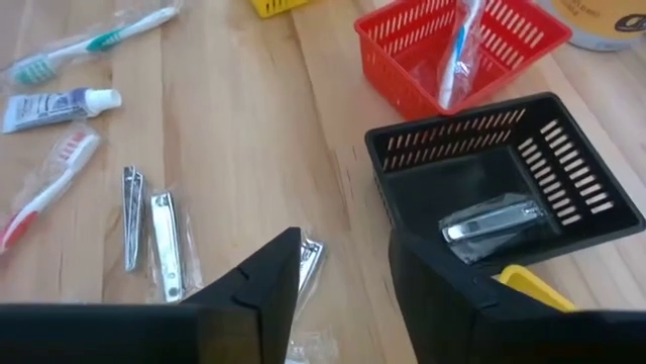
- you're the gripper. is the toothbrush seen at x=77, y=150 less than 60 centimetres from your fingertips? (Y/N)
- Y
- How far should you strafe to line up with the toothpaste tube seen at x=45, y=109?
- Left 24.5 centimetres
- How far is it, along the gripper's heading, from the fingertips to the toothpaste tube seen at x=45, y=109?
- ~18.7 centimetres
